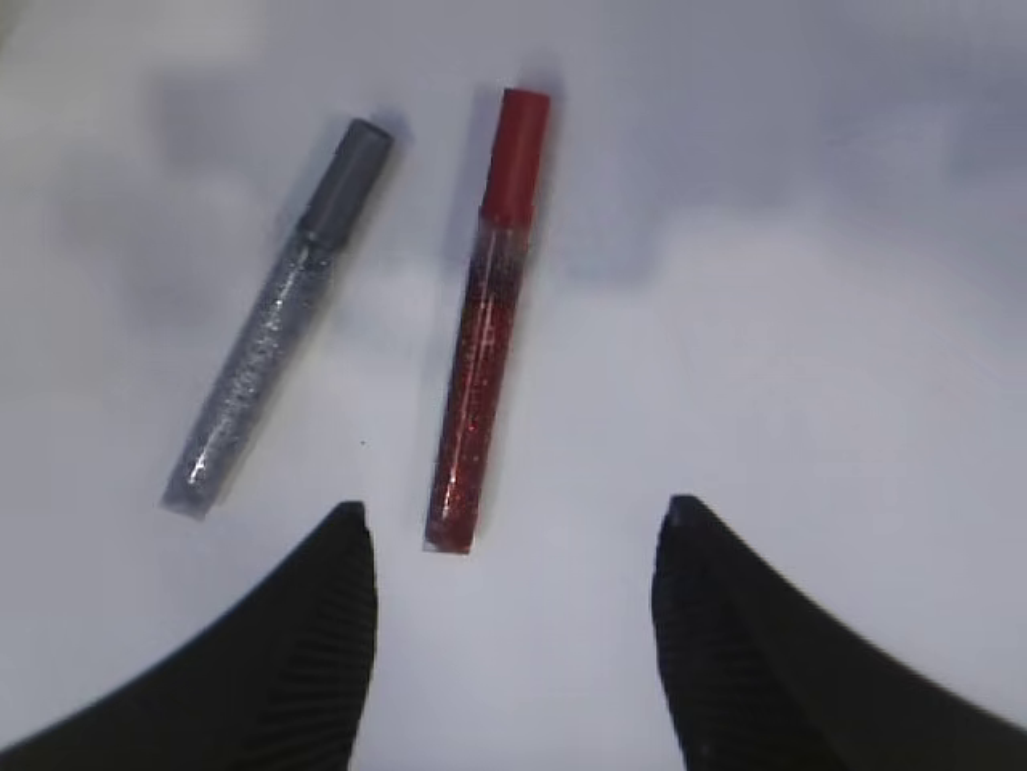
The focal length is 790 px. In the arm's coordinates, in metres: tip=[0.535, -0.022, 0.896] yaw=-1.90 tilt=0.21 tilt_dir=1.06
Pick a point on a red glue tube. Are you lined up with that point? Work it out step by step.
Red glue tube: pixel (485, 322)
Going straight down, the gripper lands at: (580, 313)
Offset right in the image ≈ -0.024 m
Offset up in the image ≈ -0.001 m
Image right, in the arm's axes = (cos(yaw), sin(yaw)) = (cos(-1.90), sin(-1.90)) = (-0.323, -0.946)
Image up, in the arm's axes = (-sin(yaw), cos(yaw)) = (0.946, -0.323)
Move = offset right · image right + offset up · image up = -0.024 · (-0.323, -0.946) + (-0.001) · (0.946, -0.323) = (0.007, 0.023) m
New position = tip + move = (0.535, -0.022) + (0.007, 0.023) = (0.542, 0.001) m
Length of the move = √(0.007² + 0.023²) = 0.024 m
Lined up (within 0.02 m)? 0.024 ≥ 0.02, so no
